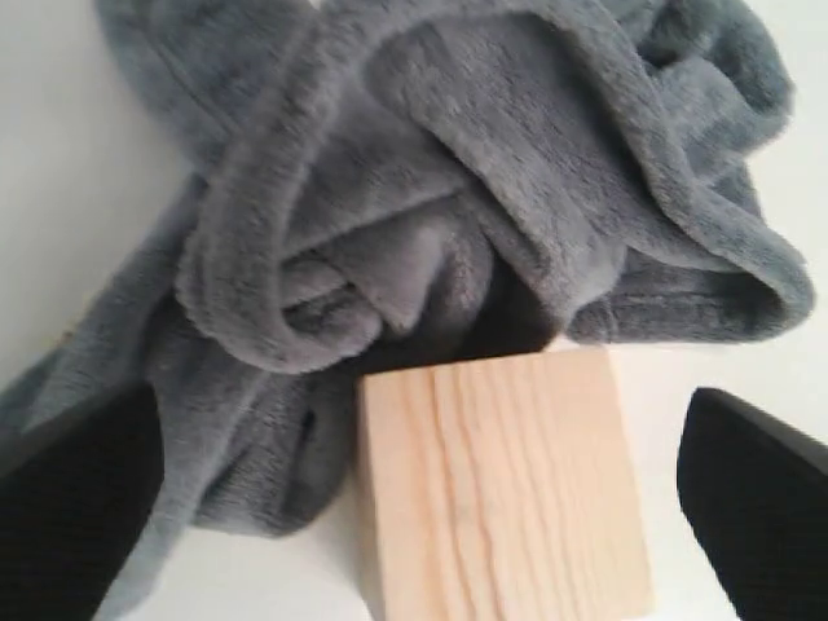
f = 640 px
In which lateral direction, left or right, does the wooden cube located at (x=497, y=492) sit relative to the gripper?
right
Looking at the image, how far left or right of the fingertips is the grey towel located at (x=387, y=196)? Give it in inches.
left: 0.3 inches
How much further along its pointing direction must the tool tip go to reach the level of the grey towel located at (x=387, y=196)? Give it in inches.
3.2 inches
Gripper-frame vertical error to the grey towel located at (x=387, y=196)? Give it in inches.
up: 1.3 inches
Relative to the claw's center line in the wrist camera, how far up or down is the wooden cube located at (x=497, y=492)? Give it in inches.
down: 1.8 inches
